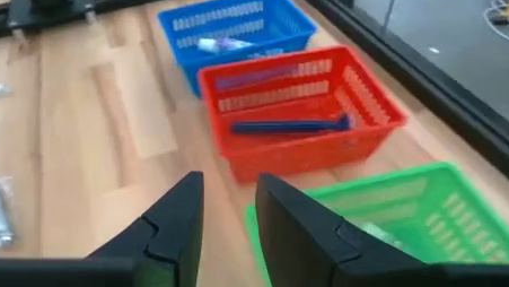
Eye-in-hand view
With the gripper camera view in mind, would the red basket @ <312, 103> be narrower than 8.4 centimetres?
no
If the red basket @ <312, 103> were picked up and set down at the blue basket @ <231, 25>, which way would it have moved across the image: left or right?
left
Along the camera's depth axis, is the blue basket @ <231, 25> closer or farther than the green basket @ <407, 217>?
farther
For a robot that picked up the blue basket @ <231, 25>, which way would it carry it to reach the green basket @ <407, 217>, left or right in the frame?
right
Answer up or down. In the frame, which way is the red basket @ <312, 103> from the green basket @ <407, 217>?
up
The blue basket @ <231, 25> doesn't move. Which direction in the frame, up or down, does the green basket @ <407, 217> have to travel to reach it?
up
